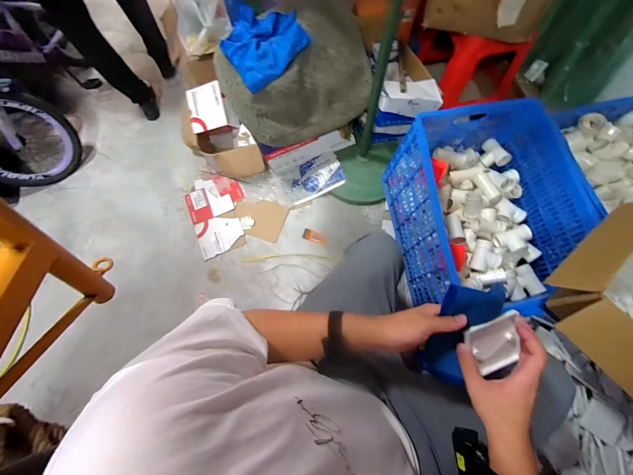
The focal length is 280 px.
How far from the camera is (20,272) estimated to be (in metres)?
0.512

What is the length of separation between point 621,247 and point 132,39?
2295mm

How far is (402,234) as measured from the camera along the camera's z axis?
1145 millimetres

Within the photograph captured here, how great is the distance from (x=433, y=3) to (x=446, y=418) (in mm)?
1217

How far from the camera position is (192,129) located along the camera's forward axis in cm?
125.8

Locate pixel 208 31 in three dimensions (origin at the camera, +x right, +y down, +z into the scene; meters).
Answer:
(-0.441, -0.839, 1.135)

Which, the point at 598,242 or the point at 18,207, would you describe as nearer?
the point at 598,242

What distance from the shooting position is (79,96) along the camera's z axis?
1543 millimetres

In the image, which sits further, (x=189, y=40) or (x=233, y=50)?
(x=189, y=40)

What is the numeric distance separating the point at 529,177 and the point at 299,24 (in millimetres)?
984

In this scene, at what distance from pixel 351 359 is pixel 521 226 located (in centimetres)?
92.4

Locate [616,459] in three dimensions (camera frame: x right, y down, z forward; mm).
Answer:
(752, 555, 699)

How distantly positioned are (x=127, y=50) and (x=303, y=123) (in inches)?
50.41

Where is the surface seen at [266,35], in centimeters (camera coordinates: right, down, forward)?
(-17.6, -70.4, 97.3)

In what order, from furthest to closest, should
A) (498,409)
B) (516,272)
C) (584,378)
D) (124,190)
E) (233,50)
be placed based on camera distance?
(124,190)
(516,272)
(233,50)
(584,378)
(498,409)

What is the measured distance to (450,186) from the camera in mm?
1079

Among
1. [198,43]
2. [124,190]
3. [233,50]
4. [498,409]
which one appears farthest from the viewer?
[124,190]

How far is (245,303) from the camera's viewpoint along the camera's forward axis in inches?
44.47

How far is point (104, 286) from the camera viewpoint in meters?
0.723

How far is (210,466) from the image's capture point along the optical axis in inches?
6.60

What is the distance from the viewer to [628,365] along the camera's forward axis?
55.3 cm

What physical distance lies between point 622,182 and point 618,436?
776 mm
